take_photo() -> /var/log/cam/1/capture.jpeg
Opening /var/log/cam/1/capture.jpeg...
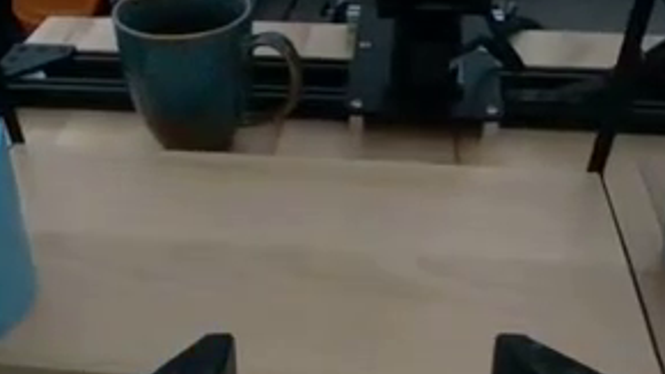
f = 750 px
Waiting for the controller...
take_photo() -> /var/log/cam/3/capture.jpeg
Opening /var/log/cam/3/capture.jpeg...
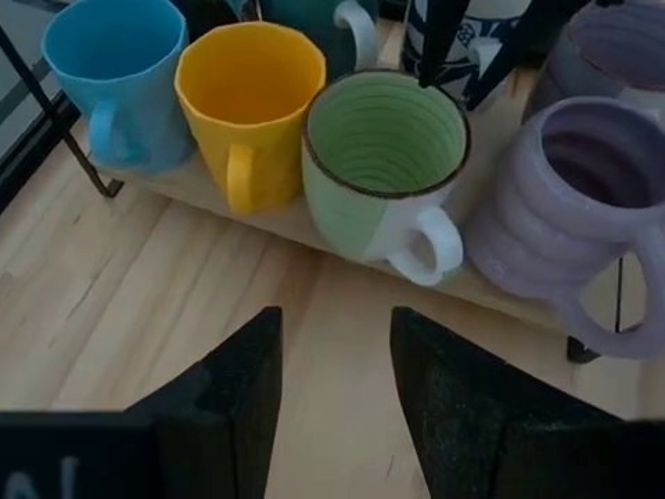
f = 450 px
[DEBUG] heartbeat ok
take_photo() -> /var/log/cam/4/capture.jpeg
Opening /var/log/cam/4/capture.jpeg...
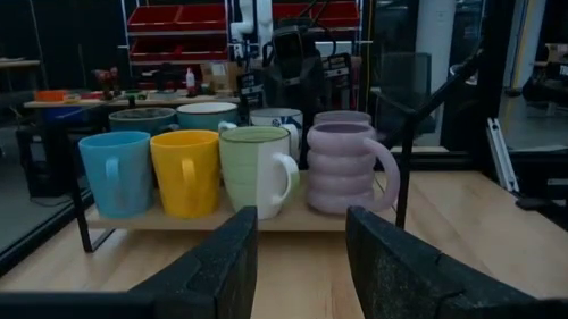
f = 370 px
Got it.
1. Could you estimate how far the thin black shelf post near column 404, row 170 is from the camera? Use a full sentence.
The depth of the thin black shelf post near column 404, row 170 is 42.8 cm.
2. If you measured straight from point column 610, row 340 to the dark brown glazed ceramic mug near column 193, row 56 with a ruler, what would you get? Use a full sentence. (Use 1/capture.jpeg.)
The distance from point column 610, row 340 to the dark brown glazed ceramic mug near column 193, row 56 is 32.0 cm.
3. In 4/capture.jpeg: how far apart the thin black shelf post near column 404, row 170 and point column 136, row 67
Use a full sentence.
As the crow flies, the thin black shelf post near column 404, row 170 to point column 136, row 67 is 359.5 cm.
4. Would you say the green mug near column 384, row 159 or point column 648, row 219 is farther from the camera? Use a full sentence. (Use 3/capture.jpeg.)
Out of the green mug near column 384, row 159 and point column 648, row 219, the one further from the camera is the green mug near column 384, row 159.
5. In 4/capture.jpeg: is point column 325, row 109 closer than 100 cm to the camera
yes
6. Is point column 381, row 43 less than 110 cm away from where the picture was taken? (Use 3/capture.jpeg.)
yes
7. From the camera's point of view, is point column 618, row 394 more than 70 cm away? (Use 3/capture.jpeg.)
no
